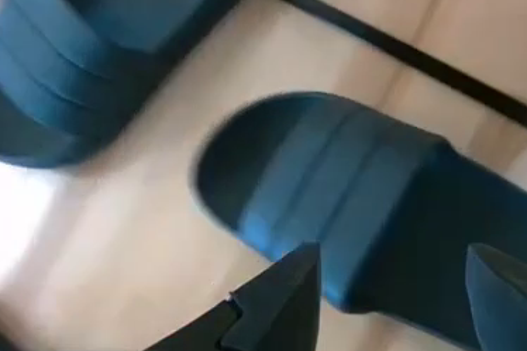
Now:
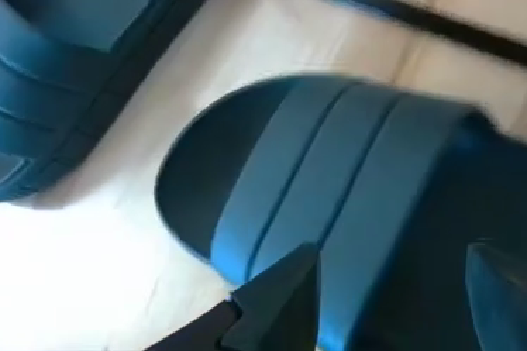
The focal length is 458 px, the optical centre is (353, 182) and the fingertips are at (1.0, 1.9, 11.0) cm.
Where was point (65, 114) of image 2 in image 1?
[108, 102]
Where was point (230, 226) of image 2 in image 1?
[257, 207]
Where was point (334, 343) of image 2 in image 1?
[334, 293]
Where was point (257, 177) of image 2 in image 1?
[279, 175]
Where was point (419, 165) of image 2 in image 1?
[401, 177]
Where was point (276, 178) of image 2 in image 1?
[296, 180]
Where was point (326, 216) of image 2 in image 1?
[329, 211]
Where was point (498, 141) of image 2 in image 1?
[458, 163]
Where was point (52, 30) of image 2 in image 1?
[102, 29]
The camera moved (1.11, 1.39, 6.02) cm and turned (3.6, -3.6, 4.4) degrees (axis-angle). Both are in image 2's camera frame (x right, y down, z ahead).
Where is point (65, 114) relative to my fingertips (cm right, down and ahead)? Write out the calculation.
Match in image 1: (108, 102)
Lens distortion: small
With the camera's turn undone = (108, 102) rotated by (-3.6, 3.6, -4.4) degrees = (141, 151)
Shift in x = 141 - 65 = 76 px
Pixels from centre = 141 - 353 = -212 px
Depth = (focal length × move right - pixels from centre × move ahead) / shift = (458 × 1.11 - (-212) × 6.02) / 76 = (508.38 - (-1276.24)) / 76 = 1784.62 / 76 = 23.5 cm
Right of the camera ≈ -14.9 cm
Down from the camera ≈ -3.5 cm
Offset = (right, down, depth) - fingertips = (-14.9, -3.5, 23.5) - (1.0, 1.9, 11.0) = (-15.9, -5.4, 12.5) cm
Between the fingers? no
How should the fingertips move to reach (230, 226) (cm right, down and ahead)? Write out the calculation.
Match in image 1: (257, 207)
Lens distortion: small
With the camera's turn undone = (257, 207) rotated by (-3.6, 3.6, -4.4) degrees = (289, 242)
Shift in x = 289 - 230 = 59 px
Pixels from centre = 289 - 353 = -64 px
Depth = (focal length × move right - pixels from centre × move ahead) / shift = (458 × 1.11 - (-64) × 6.02) / 59 = (508.38 - (-385.28)) / 59 = 893.66 / 59 = 15.1 cm
Right of the camera = (x - centre x) × depth / focal length = (230 - 353) × 15.1 / 458 = -4.1 cm
Down from the camera = (y - centre y) × depth / focal length = (226 - 182) × 15.1 / 458 = 1.5 cm
Offset = (right, down, depth) - fingertips = (-4.1, 1.5, 15.1) - (1.0, 1.9, 11.0) = (-5.1, -0.4, 4.1) cm
Between the fingers? no
